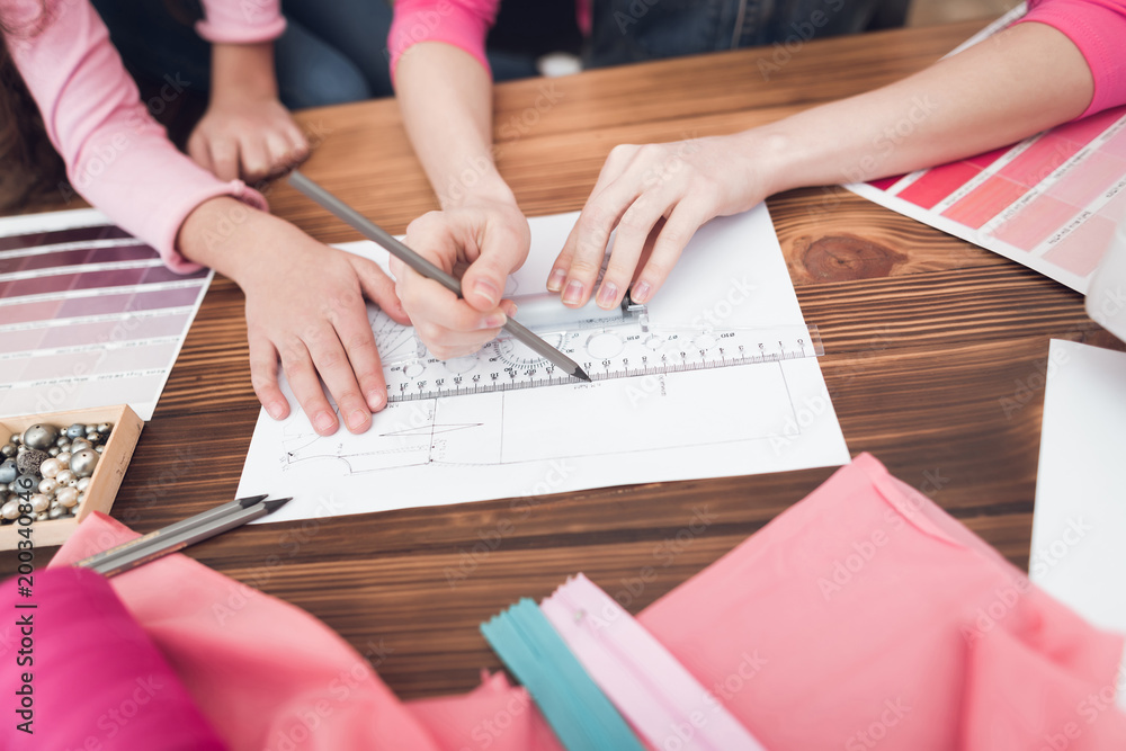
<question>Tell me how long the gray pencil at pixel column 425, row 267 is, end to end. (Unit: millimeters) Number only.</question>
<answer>170</answer>
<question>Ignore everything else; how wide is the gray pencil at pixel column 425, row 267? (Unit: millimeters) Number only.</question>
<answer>7</answer>
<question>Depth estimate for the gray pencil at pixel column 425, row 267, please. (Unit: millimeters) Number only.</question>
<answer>365</answer>
